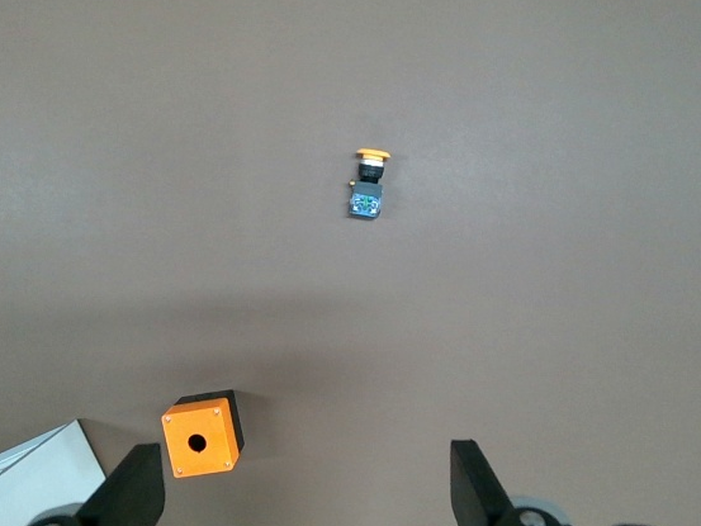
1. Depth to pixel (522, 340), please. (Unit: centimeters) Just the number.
60.7
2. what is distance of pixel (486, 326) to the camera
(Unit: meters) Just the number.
0.606
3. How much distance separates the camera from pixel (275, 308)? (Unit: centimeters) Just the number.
60.7
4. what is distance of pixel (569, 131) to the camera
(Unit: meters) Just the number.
0.583
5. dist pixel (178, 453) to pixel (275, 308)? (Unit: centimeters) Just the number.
20.2
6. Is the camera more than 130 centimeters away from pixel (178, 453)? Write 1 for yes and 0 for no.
0
